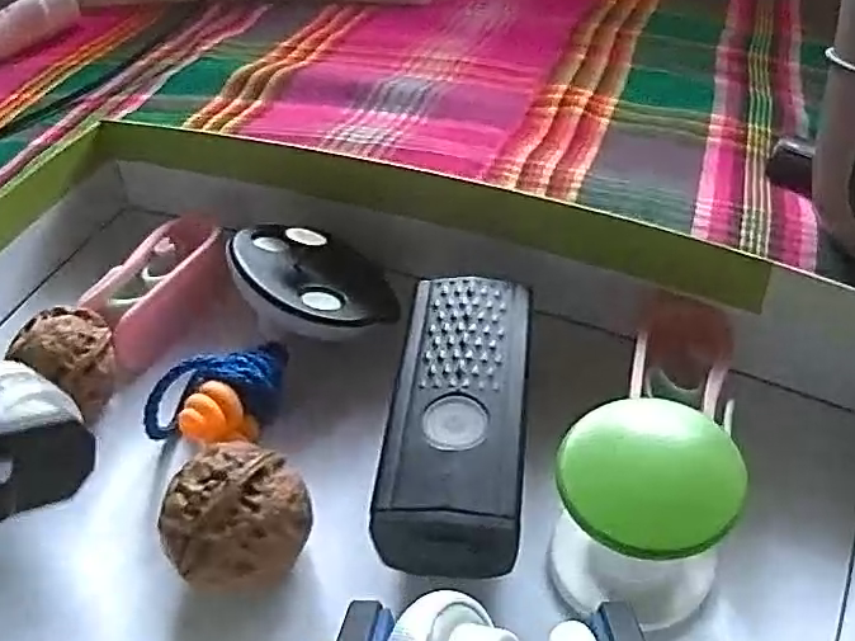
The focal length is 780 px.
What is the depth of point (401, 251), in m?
0.198
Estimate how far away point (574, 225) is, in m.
0.174
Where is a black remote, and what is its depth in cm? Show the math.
Pixel: (448, 485)
Opposite edges: (387, 423), (525, 431)
Size in the image = sqrt((525 - 387)^2 + (431 - 423)^2) = 138 px
Physical size ≈ 2.6 cm
Distance = focal length * physical size / size in the image = 780 * 2.6 / 138 = 14.7 cm
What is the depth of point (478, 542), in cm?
13.6
